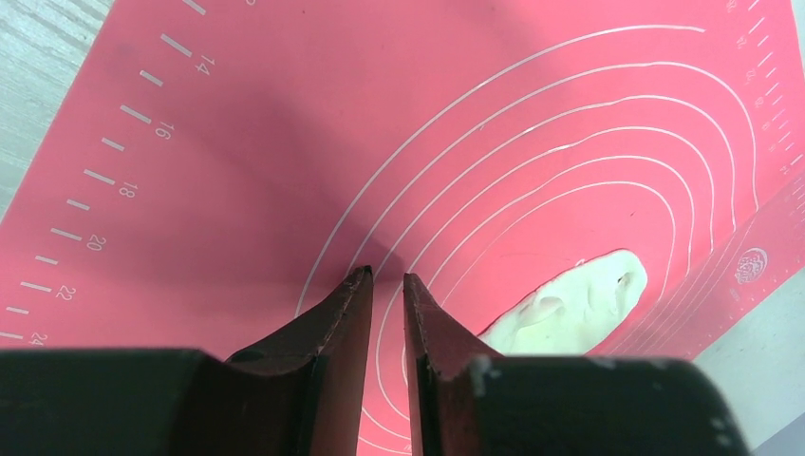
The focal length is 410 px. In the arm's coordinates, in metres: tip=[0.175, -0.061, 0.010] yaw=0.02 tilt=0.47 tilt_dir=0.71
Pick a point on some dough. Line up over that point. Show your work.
Dough: at (566, 317)
Spot straight below the gripper: (381, 271)
Error right in the image ≈ 0.098 m
Error up in the image ≈ -0.057 m
Image right, in the arm's axes = (cos(yaw), sin(yaw)) = (cos(0.02), sin(0.02)) = (1.000, 0.020)
Image up, in the arm's axes = (-sin(yaw), cos(yaw)) = (-0.020, 1.000)
Move = error right · image right + error up · image up = 0.098 · (1.000, 0.020) + (-0.057) · (-0.020, 1.000) = (0.099, -0.055) m
Target = tip + move = (0.175, -0.061) + (0.099, -0.055) = (0.274, -0.116) m
Distance to move = √(0.099² + (-0.055)²) = 0.113 m
Lined up to begin with (within 0.02 m)? 0.113 ≥ 0.02, so no
